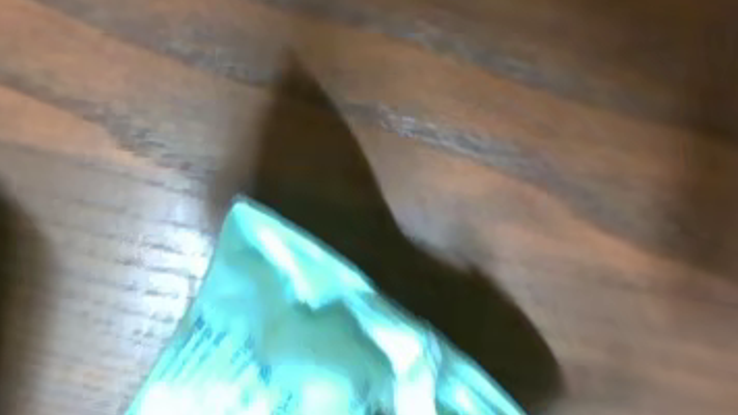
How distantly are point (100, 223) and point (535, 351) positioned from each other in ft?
0.297

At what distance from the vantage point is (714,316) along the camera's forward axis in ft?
0.411

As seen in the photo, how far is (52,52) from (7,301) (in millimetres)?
58

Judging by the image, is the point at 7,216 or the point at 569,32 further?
the point at 7,216

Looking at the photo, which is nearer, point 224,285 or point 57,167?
point 224,285

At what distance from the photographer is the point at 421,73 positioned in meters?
0.119

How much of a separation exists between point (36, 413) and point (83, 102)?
79 mm

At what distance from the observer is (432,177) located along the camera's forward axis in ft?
0.407

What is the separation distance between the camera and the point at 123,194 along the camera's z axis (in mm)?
132

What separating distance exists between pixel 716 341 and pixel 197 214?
98 millimetres

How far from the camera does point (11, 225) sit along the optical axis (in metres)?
0.137

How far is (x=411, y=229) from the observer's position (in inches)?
5.00

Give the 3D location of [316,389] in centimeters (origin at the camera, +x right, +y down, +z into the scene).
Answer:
(-0.8, 2.6, 9.6)

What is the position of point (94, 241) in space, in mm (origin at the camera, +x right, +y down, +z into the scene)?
(-58, 7, 136)

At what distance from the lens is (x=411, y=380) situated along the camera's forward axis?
0.328ft

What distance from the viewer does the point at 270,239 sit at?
10.8 cm

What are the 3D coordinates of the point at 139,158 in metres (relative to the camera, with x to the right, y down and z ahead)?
(-0.045, -0.010, 0.129)

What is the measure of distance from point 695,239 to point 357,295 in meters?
0.059

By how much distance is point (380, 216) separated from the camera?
0.127 meters

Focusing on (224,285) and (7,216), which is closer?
(224,285)

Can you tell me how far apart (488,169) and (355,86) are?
27mm
